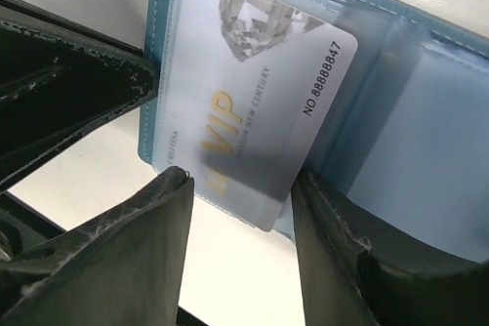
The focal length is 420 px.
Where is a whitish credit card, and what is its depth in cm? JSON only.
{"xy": [258, 59], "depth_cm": 12.7}
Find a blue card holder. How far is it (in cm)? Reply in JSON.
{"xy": [487, 150], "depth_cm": 11.1}
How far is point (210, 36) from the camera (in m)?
0.13
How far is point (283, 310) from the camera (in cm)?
20.4
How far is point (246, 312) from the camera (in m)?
0.22
